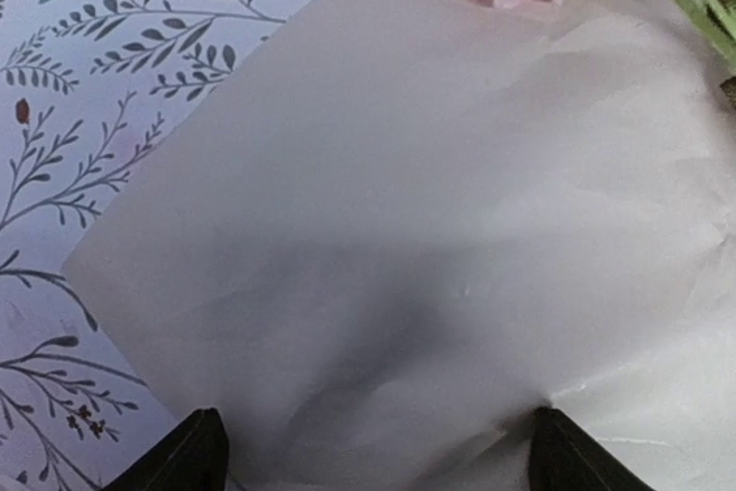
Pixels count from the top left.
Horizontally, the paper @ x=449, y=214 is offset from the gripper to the right.
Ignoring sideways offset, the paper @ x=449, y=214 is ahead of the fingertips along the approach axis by 2.8 cm.
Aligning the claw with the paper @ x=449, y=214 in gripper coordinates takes 1.7 cm right and 4.3 cm up.
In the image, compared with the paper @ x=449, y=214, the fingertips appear lower.
